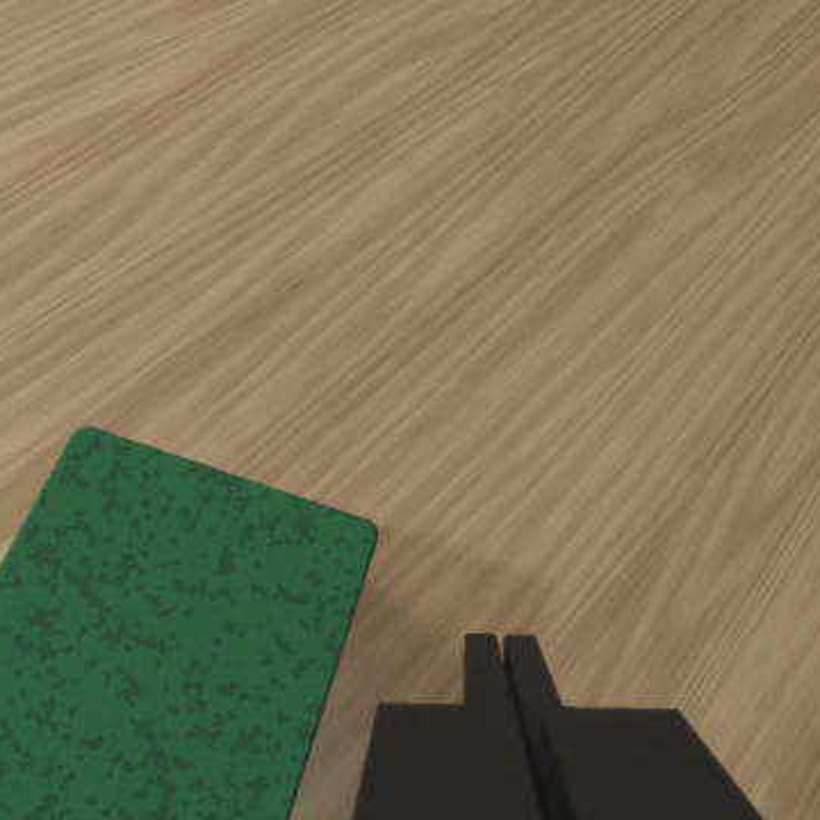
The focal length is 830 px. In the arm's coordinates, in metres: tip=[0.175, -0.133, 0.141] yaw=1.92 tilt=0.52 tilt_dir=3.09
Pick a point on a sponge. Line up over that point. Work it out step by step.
Sponge: pixel (140, 650)
Spot straight below the gripper: (410, 746)
Gap right in the picture ≈ -0.064 m
Gap up in the picture ≈ 0.012 m
Picture right, in the arm's axes = (cos(yaw), sin(yaw)) = (cos(1.92), sin(1.92)) = (-0.342, 0.940)
Picture up, in the arm's axes = (-sin(yaw), cos(yaw)) = (-0.940, -0.342)
Move = gap right * picture right + gap up * picture up = -0.064 * (-0.342, 0.940) + 0.012 * (-0.940, -0.342) = (0.011, -0.064) m
Target = tip + move = (0.175, -0.133) + (0.011, -0.064) = (0.186, -0.197) m
Length of the move = sqrt(0.011^2 + (-0.064)^2) = 0.065 m
Lined up before the move (within 0.02 m)? 0.065 >= 0.02, so no
